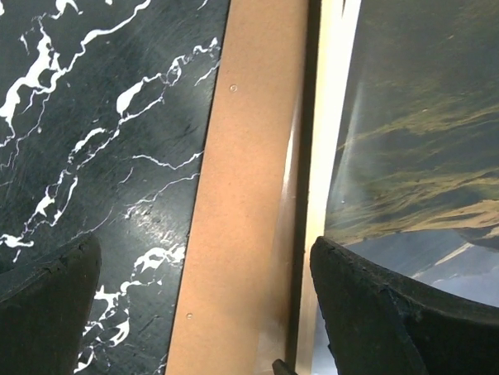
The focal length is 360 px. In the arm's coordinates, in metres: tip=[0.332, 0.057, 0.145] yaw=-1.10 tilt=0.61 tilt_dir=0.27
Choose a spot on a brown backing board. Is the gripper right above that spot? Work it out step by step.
Brown backing board: pixel (225, 289)
Where the gripper would land: (182, 179)
Offset right in the picture ≈ 0.034 m
Offset up in the picture ≈ -0.095 m
Picture right, in the arm's axes = (cos(yaw), sin(yaw)) = (cos(-1.10), sin(-1.10)) = (0.454, -0.891)
Picture up, in the arm's axes = (-sin(yaw), cos(yaw)) = (0.891, 0.454)
Move = offset right × picture right + offset up × picture up = 0.034 × (0.454, -0.891) + (-0.095) × (0.891, 0.454) = (-0.069, -0.073) m
Target = tip + move = (0.332, 0.057) + (-0.069, -0.073) = (0.263, -0.016) m
Length of the move = √((-0.069)² + (-0.073)²) = 0.100 m
Lined up (within 0.02 m)? 0.100 ≥ 0.02, so no
